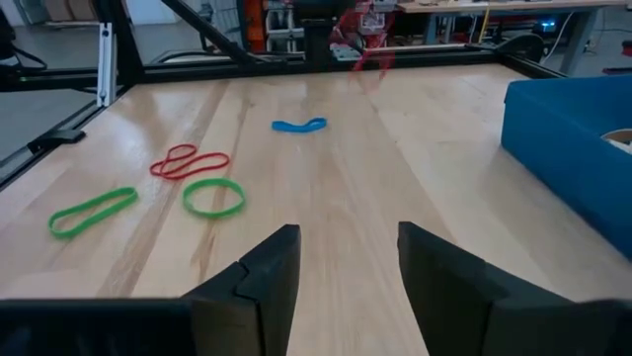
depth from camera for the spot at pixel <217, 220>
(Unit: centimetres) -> 27.9 cm
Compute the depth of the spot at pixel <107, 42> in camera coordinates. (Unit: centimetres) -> 53.5 cm
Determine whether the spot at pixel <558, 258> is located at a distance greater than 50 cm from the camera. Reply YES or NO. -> NO
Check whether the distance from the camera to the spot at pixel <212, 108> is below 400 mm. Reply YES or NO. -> NO
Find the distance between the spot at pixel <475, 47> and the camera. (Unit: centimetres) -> 66.7 cm
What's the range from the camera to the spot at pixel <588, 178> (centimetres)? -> 25.3 cm
